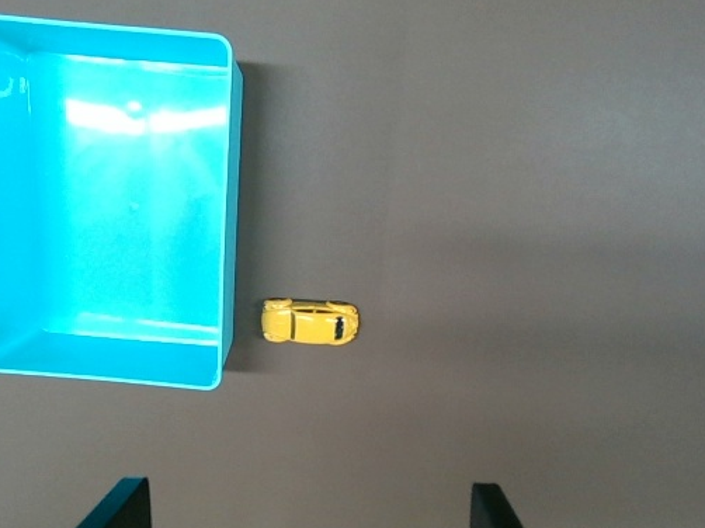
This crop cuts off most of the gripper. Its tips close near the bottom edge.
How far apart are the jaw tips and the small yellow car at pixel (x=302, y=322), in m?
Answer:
0.424 meters.
